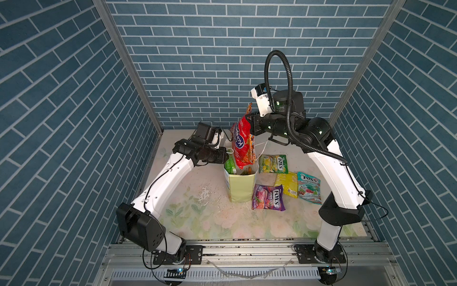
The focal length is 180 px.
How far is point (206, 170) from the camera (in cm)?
103.4
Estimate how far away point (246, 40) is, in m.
0.822
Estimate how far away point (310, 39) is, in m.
0.826
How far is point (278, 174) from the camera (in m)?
0.987
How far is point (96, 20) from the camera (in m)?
0.709
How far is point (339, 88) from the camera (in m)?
1.029
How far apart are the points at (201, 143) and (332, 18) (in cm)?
77.9
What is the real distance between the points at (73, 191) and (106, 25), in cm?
68.8
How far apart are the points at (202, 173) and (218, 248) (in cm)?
39.0
